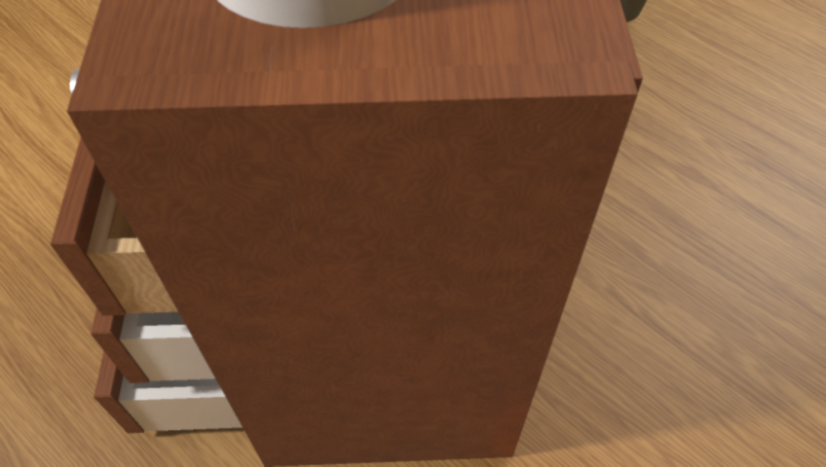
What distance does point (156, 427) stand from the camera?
539 millimetres

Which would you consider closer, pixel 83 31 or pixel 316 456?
pixel 316 456

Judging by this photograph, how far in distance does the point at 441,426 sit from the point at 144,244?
258 mm

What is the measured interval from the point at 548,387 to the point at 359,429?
0.553 ft

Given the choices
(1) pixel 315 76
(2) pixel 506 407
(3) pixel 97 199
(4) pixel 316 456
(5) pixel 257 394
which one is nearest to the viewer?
(1) pixel 315 76

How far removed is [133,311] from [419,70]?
0.23 meters

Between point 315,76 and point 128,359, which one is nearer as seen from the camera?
point 315,76

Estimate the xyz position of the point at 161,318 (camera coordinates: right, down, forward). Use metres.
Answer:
(-0.160, 0.054, 0.471)

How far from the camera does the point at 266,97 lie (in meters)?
0.24

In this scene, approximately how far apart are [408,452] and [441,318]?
0.671 ft

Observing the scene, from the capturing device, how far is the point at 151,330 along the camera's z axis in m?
0.42

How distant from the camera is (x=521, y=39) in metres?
0.26

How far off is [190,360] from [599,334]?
32.6cm

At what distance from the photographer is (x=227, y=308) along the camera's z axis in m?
0.35

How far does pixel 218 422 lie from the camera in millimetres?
536

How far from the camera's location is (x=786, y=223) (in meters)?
0.67

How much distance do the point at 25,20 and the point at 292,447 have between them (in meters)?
0.61

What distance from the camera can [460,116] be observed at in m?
0.24

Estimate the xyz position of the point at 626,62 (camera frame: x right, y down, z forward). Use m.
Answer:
(0.071, -0.057, 0.247)

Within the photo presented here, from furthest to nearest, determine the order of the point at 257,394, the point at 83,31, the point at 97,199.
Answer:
the point at 83,31 → the point at 257,394 → the point at 97,199

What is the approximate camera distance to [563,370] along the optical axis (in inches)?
23.09

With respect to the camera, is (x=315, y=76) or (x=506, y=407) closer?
(x=315, y=76)

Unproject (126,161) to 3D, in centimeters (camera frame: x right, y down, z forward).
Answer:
(-9.9, -2.5, 25.7)
